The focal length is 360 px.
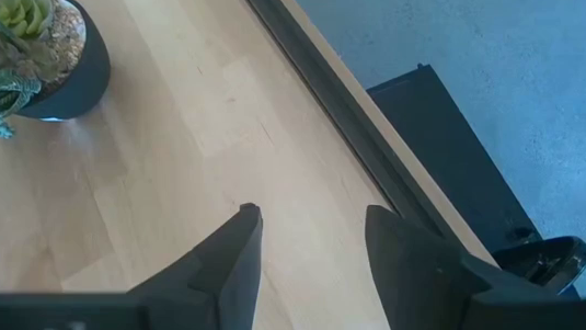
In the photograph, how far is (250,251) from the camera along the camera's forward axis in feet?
0.303

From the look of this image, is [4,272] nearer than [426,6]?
Yes

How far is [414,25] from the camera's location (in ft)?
4.361

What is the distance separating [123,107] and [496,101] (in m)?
1.237

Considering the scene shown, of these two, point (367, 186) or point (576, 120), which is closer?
point (367, 186)

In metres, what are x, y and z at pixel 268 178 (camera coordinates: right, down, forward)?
(-0.019, 0.010, 0.274)

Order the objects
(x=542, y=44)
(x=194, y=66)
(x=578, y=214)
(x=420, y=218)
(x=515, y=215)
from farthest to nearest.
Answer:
(x=542, y=44) > (x=578, y=214) > (x=515, y=215) > (x=194, y=66) > (x=420, y=218)

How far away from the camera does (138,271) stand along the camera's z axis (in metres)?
0.259

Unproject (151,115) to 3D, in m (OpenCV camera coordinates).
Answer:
(-0.122, -0.043, 0.301)

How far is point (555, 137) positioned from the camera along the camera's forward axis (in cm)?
115.9

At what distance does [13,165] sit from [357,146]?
295 mm

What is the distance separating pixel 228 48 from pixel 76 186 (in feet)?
0.576

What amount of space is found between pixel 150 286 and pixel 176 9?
0.335 meters

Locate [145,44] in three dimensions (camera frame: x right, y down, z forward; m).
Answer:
(-0.139, -0.113, 0.325)

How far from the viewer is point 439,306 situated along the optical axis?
0.066 meters

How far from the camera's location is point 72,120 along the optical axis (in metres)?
0.306

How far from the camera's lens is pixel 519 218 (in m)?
0.580

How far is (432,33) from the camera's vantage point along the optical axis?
1314 mm

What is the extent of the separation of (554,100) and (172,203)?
1.345 meters

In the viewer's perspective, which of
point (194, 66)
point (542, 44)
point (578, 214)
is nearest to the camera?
point (194, 66)

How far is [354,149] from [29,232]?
270mm

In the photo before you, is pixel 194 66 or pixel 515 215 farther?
pixel 515 215

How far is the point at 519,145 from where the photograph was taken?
116.0 cm
